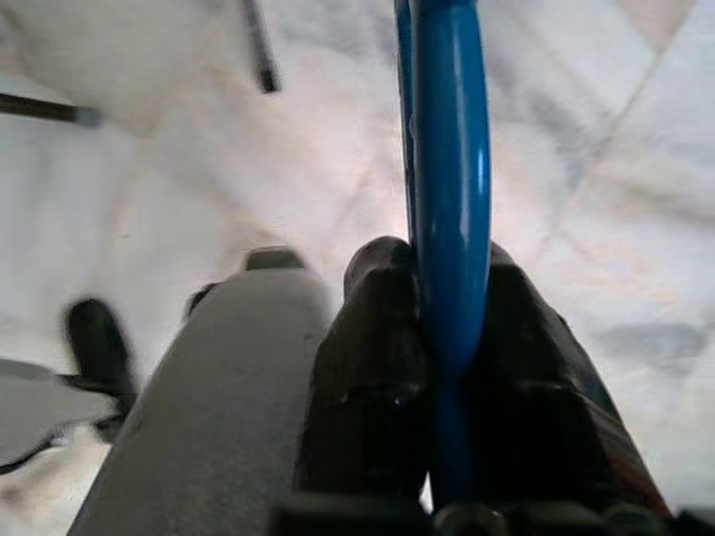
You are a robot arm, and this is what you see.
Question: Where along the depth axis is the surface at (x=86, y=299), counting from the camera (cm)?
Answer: 58.2 centimeters, roughly.

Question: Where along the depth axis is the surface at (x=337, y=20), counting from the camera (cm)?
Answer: 61.8 centimeters, roughly.

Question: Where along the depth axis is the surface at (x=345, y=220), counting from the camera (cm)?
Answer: 62.5 centimeters, roughly.

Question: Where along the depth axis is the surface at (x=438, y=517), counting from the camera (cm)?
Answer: 6.2 centimeters, roughly.

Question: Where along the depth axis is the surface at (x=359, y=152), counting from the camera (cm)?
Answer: 62.6 centimeters, roughly.

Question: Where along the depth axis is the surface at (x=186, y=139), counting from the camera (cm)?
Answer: 60.0 centimeters, roughly.

